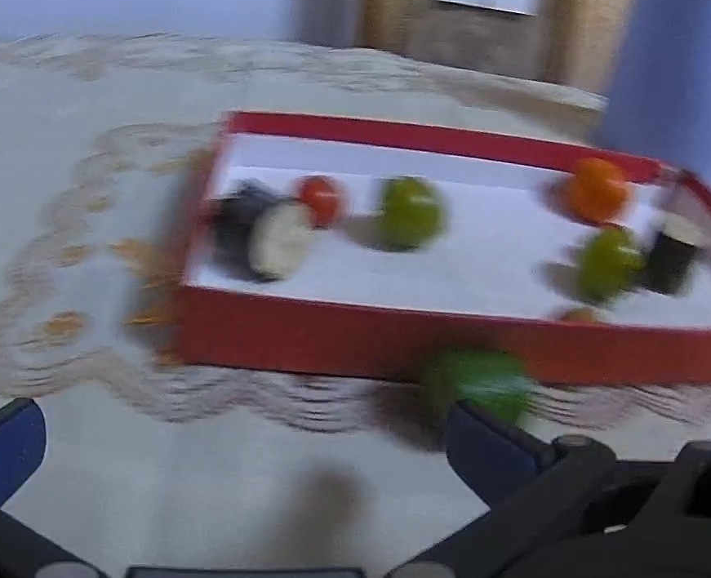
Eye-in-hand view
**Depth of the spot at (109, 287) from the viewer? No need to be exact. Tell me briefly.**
Looks like 9 inches.

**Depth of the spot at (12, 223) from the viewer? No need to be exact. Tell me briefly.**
Looks like 11 inches.

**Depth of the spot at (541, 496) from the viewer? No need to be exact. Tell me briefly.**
Looks like 3 inches.

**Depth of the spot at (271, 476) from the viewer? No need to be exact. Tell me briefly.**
Looks like 7 inches.

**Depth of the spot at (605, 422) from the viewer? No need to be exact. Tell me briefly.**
Looks like 9 inches.

